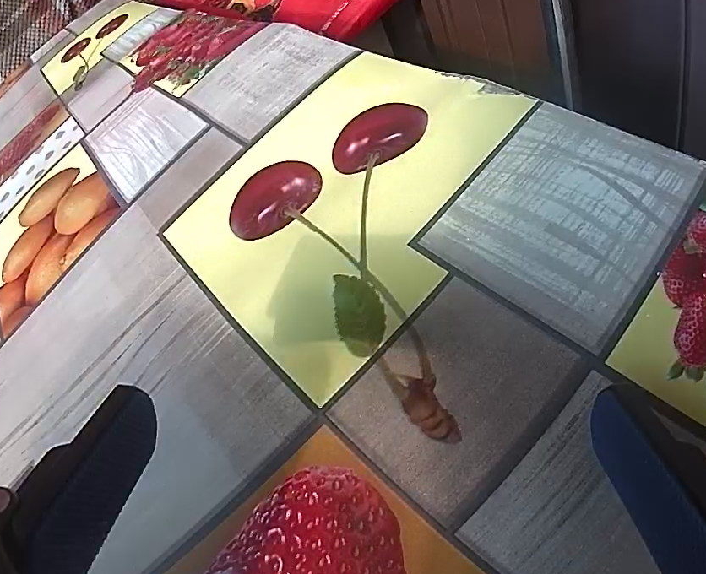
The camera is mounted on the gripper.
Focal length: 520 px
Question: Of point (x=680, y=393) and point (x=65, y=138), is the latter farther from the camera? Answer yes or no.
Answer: Yes

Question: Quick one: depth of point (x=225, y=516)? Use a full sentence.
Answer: Along the camera's viewing axis, point (x=225, y=516) is 0.133 m out.

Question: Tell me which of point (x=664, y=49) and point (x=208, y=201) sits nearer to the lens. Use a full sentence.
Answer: Between point (x=664, y=49) and point (x=208, y=201), the one that comes first in depth is point (x=208, y=201).

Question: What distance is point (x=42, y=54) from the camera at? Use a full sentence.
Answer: The range from the camera to point (x=42, y=54) is 0.490 m.

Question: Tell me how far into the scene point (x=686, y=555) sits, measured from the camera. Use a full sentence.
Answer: The z-distance from the camera to point (x=686, y=555) is 0.063 m.

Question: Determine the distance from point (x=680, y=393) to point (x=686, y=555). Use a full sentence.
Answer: The distance of point (x=680, y=393) from point (x=686, y=555) is about 0.050 m.

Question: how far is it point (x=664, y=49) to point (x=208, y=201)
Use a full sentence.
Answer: Taking depth into account, point (x=664, y=49) and point (x=208, y=201) are 0.363 m apart.

